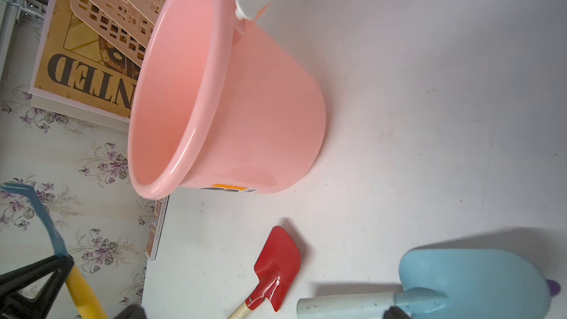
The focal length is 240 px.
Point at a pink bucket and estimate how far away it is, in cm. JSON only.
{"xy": [227, 121], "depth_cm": 20.3}
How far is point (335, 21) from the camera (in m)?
0.326
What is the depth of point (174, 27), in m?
0.286
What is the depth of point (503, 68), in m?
0.192
